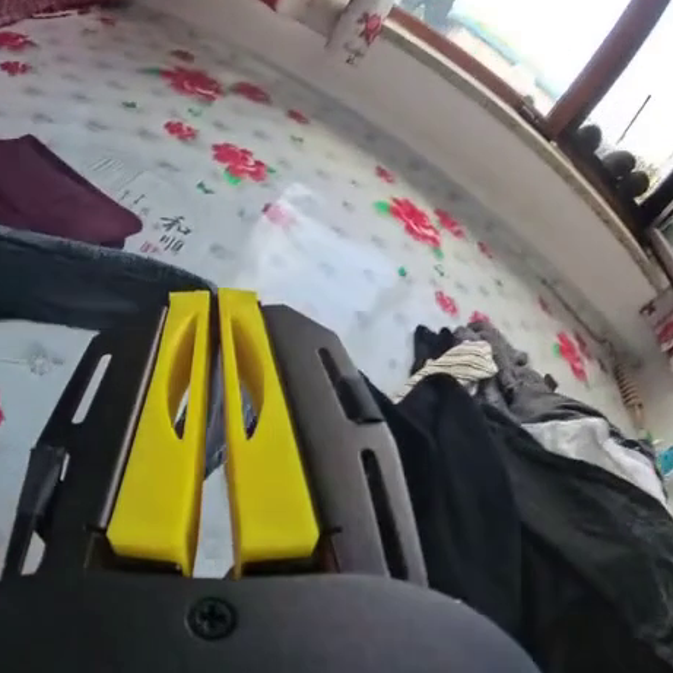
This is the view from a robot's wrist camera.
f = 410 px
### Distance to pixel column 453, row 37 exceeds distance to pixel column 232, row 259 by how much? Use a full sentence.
The depth gap between pixel column 232, row 259 and the farther pixel column 453, row 37 is 595 millimetres.

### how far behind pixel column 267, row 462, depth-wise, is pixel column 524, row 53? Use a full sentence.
The distance from the camera to pixel column 524, row 53 exceeds that to pixel column 267, row 462 by 1210 millimetres.

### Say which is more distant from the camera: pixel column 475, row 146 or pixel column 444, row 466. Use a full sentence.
Measured from the camera, the farther of pixel column 475, row 146 and pixel column 444, row 466 is pixel column 475, row 146.

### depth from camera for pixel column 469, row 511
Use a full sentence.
The distance between the lens and pixel column 469, row 511 is 482 millimetres.

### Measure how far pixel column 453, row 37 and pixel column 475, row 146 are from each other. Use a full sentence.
Pixel column 475, row 146 lies at a distance from pixel column 453, row 37 of about 422 millimetres.

